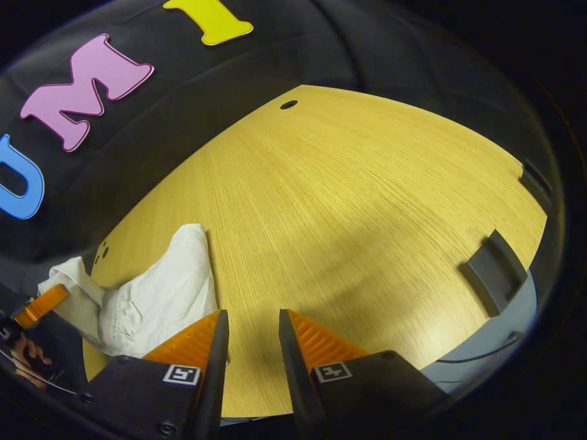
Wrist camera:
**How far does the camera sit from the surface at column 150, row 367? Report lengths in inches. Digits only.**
1.9

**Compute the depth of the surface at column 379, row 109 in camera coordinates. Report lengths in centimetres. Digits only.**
34.8

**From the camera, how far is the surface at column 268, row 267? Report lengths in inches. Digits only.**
9.9

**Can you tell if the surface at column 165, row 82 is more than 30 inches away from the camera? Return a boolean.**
false

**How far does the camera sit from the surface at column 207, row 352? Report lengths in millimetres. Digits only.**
77

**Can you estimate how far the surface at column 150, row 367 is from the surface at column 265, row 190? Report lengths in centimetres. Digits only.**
32.3

